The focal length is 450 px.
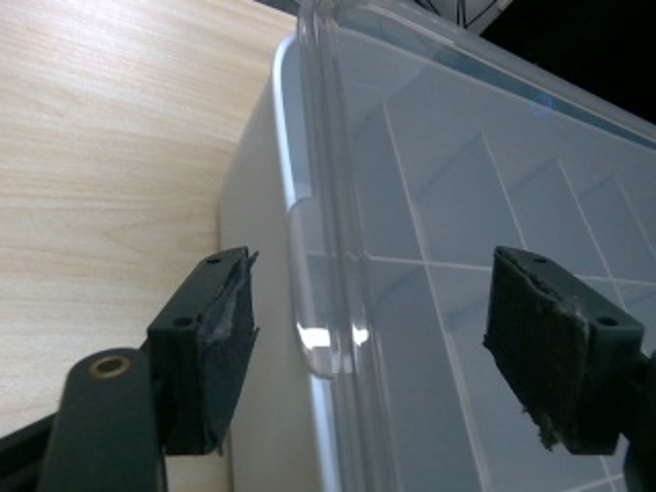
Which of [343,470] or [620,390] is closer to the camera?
[620,390]

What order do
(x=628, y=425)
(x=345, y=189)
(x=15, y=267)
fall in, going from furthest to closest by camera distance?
(x=15, y=267) > (x=345, y=189) > (x=628, y=425)

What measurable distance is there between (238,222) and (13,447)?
10.3cm

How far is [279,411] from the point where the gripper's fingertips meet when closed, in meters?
0.042

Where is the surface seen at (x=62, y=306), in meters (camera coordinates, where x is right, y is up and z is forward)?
(-0.088, -0.020, 0.148)

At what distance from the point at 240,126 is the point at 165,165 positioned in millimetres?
46

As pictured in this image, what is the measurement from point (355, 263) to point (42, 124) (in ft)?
0.464

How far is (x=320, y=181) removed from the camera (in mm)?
113

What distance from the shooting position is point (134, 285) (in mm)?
162

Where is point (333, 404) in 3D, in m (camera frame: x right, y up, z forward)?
(0.001, -0.033, 0.094)

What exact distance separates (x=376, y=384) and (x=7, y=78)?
0.178 meters

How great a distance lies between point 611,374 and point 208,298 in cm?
6.6

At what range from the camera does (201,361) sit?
68 mm

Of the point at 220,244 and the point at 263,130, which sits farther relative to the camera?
the point at 220,244

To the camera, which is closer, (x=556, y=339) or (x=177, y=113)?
(x=556, y=339)

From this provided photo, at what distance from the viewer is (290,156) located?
11.6 cm

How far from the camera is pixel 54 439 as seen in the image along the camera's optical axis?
0.170 feet

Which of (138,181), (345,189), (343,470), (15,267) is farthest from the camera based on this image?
(138,181)

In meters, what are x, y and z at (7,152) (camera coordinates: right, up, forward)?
(-0.114, 0.033, 0.159)

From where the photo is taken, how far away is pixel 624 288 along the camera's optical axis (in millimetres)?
231

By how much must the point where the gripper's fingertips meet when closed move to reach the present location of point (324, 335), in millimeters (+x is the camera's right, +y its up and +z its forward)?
(-12, -12, -14)

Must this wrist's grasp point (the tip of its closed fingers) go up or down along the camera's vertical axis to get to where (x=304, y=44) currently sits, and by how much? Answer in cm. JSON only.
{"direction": "up", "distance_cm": 6.5}

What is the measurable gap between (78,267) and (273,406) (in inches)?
3.48

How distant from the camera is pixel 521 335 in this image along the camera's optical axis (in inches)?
3.36

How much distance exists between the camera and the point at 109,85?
0.191m

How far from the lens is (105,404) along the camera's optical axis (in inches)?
2.25

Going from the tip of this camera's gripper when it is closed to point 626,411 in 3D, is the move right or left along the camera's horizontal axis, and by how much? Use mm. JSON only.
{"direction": "right", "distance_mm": 34}
